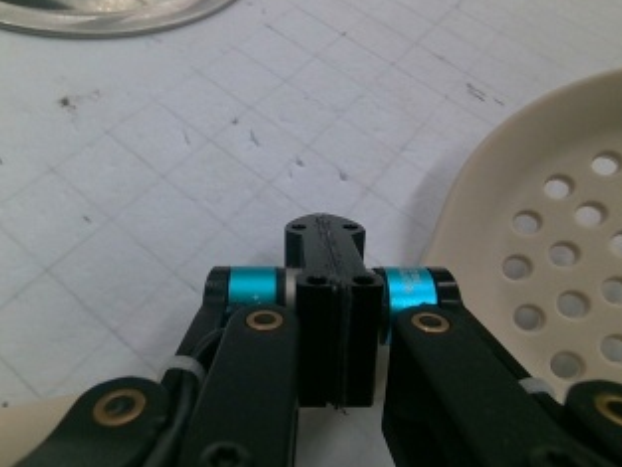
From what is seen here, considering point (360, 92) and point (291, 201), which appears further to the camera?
point (360, 92)

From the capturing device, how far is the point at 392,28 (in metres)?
0.182

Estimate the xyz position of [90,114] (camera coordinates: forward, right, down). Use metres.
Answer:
(0.128, -0.068, -0.037)

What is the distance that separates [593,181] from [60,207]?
13.8 cm

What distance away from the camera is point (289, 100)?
148 mm

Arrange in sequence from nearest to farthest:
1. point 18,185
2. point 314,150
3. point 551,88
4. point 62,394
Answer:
point 62,394, point 18,185, point 314,150, point 551,88

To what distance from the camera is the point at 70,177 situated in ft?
0.379

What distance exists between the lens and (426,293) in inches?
3.07

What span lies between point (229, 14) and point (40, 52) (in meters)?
0.070

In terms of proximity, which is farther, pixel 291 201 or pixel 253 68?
pixel 253 68

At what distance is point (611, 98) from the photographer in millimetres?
118

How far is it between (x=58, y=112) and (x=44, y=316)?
66mm

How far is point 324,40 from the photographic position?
169 millimetres

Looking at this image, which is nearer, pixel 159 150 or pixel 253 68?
pixel 159 150

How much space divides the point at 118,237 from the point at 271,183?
4.6 centimetres

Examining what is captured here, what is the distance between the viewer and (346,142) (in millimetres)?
144

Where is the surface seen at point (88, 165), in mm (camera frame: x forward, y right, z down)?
(119, -64, -19)

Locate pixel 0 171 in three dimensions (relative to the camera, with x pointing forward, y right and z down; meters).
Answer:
(0.112, -0.085, -0.017)

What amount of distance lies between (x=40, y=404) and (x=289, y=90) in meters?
0.118

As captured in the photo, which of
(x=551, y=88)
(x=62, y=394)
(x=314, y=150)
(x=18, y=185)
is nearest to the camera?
(x=62, y=394)

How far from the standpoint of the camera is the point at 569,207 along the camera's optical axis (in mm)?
109

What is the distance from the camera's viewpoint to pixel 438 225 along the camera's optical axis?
4.60 inches
